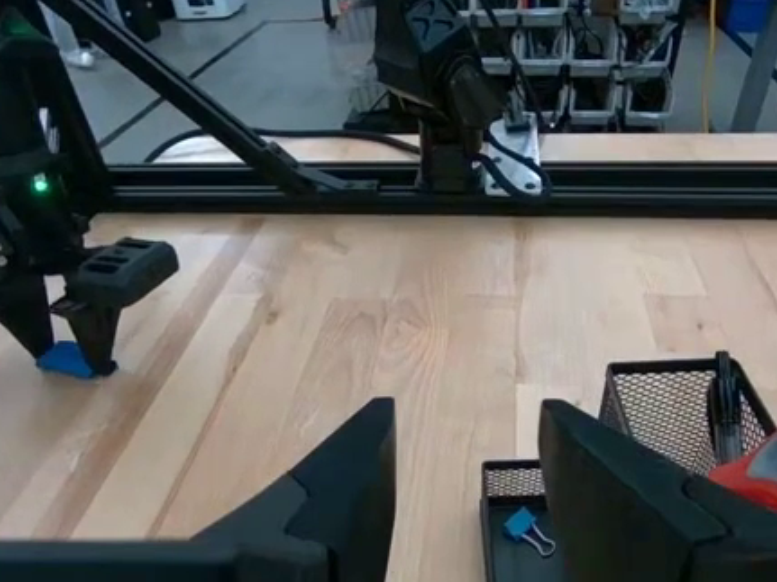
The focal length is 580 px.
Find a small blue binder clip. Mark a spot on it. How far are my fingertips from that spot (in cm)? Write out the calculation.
Where the fingertips would meet: pixel (466, 420), depth ≈ 10.9 cm
Small blue binder clip: pixel (520, 525), depth ≈ 29.3 cm
Ahead = object depth − fingertip depth = 29.3 − 10.9 = 18.4 cm
Right of the fingertips ≈ 4.5 cm
Down from the fingertips ≈ 8.4 cm
Distance = √(ahead² + right² + down²) = √(18.4² + 4.5² + 8.4²) = 20.7 cm
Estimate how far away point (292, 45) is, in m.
3.964
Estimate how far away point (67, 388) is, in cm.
39.4
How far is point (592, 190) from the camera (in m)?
0.519
